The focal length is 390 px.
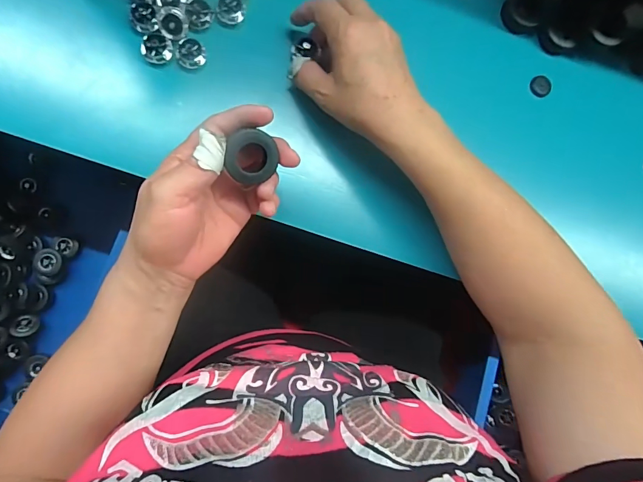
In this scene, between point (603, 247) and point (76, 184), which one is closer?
point (603, 247)

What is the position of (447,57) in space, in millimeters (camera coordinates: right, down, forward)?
(138, -201, 440)

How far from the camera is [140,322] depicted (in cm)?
27.4

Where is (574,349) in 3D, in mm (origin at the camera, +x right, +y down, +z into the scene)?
(162, 70, 262)

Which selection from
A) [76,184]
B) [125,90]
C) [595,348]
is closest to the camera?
[595,348]

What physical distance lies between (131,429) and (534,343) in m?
0.271

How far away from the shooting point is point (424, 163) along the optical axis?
295 millimetres

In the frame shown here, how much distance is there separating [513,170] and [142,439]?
1.411 feet

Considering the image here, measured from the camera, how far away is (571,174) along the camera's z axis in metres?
0.430

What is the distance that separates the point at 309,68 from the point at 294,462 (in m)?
0.286

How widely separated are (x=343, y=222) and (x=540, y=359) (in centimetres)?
18.7

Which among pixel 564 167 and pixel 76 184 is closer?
pixel 564 167

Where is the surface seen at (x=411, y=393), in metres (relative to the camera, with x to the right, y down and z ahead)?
(0.063, 0.107, 0.280)

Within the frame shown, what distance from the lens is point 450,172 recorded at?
293 mm

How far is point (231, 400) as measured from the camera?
0.260 meters

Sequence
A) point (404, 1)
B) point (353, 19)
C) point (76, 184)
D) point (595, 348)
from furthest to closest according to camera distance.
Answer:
point (76, 184) → point (404, 1) → point (353, 19) → point (595, 348)

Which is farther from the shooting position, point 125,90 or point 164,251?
point 125,90

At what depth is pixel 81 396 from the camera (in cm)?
27.0

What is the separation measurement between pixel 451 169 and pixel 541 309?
115 mm

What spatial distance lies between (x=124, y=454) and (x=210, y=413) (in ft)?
0.173

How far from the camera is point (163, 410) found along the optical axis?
24.6 centimetres

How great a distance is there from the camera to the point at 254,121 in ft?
0.840

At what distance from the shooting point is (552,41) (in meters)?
0.405
